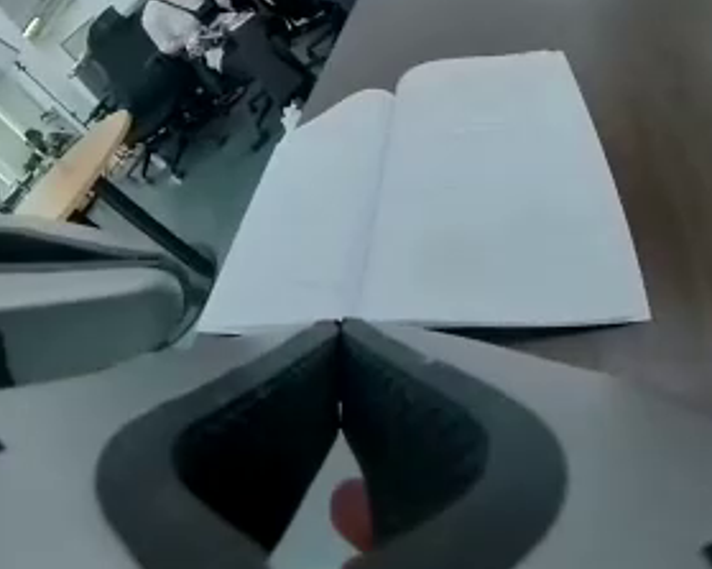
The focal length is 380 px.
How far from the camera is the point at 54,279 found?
0.307ft

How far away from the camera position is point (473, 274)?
0.255 meters

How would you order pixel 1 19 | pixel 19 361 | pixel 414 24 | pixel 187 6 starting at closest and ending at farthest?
pixel 19 361 → pixel 414 24 → pixel 187 6 → pixel 1 19

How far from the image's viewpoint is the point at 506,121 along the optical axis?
30.1 cm

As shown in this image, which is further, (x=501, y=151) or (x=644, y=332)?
(x=501, y=151)

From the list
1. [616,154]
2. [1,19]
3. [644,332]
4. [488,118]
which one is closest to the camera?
[644,332]

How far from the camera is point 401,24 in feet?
1.636

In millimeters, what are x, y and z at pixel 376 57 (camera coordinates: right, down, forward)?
(33, -320, 485)

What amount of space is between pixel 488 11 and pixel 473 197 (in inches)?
12.58

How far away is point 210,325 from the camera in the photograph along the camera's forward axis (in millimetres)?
382

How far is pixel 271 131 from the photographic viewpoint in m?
2.183

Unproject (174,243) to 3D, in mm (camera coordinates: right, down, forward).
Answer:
(-804, -146, 1644)

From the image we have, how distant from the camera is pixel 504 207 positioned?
267 mm

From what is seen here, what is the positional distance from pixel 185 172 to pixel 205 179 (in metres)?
0.360

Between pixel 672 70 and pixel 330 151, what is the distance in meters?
0.351

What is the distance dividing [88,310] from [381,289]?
0.691 feet

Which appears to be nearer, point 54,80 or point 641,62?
point 641,62

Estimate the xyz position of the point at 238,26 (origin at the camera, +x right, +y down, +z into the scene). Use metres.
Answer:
(-0.559, -1.159, 1.459)

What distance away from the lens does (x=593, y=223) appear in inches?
9.34

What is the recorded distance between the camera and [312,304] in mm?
317

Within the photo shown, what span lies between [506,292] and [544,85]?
0.208 metres

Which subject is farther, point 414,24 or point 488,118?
point 414,24

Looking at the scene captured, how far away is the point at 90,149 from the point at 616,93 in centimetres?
161.0
